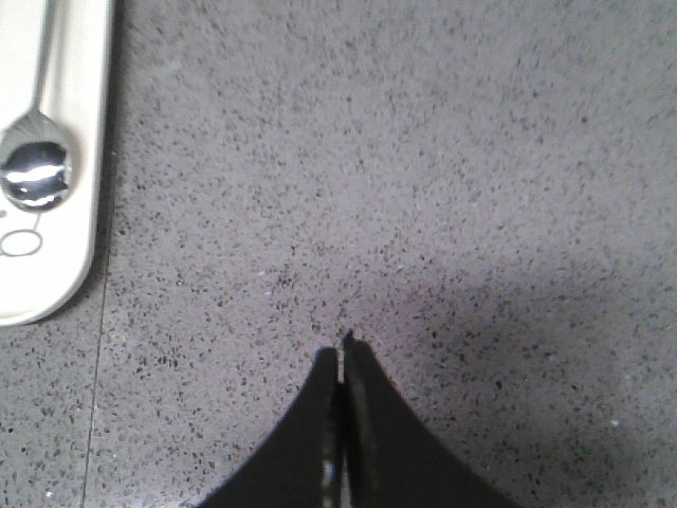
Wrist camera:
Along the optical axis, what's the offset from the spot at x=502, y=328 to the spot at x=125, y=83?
It's 1.9 in deeper.
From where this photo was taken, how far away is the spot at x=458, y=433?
Maybe 8.6 in.
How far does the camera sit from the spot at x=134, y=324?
Estimated at 9.4 in.
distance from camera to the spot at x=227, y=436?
About 8.7 in from the camera.
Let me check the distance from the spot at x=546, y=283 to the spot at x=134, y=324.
It's about 7.4 in.
